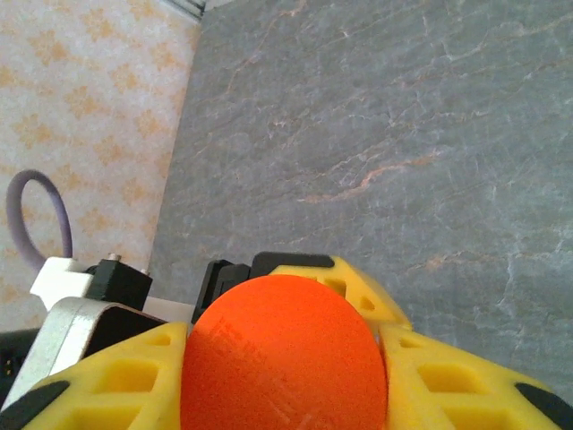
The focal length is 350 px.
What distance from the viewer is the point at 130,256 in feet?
2.441

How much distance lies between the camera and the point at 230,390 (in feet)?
0.258

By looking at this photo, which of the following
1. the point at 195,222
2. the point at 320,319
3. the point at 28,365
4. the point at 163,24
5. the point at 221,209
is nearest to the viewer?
the point at 320,319

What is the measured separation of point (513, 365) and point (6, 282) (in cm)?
74.3

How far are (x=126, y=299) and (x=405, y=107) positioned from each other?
326mm

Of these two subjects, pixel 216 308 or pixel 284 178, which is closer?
pixel 216 308

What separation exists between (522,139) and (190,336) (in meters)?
0.312

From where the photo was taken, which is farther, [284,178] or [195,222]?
[195,222]

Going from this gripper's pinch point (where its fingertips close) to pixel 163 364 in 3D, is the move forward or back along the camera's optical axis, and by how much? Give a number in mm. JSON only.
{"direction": "back", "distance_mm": 23}

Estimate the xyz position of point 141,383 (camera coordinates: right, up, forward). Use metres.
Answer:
(-0.027, -0.031, 0.063)

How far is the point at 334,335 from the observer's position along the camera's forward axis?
81mm

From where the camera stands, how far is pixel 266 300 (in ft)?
0.282

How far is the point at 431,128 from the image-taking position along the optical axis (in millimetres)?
342

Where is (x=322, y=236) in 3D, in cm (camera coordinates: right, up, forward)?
(3.9, -2.8, 41.5)

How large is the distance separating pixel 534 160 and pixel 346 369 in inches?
11.20

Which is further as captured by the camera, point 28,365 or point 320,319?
point 28,365

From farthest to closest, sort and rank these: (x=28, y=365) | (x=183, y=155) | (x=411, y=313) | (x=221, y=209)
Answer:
(x=183, y=155), (x=221, y=209), (x=411, y=313), (x=28, y=365)

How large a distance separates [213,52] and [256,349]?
65.7 centimetres

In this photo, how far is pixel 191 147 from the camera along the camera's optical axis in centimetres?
64.5

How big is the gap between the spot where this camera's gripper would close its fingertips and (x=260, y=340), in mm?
15

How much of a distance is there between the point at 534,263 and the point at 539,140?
0.326 ft

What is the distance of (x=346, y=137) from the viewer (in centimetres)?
41.1

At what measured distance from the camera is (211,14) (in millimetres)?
661

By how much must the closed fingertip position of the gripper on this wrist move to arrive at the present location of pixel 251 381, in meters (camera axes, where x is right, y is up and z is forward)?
(-0.009, -0.003, -0.014)

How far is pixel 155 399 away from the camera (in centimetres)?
6.1

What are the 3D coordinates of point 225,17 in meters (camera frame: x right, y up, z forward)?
(-0.117, 0.351, 0.627)

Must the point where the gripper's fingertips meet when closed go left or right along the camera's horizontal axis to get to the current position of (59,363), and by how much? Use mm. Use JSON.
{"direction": "left", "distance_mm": 71}
